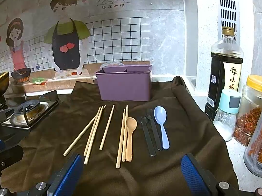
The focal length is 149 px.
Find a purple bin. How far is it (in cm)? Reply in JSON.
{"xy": [125, 84], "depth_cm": 48.2}
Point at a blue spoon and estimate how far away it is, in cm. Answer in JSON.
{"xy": [161, 124], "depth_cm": 37.0}
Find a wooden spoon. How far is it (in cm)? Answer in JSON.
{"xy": [131, 137], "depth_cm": 33.4}
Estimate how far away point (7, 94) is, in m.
0.795
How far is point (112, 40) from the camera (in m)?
0.571
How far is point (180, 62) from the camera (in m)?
0.574
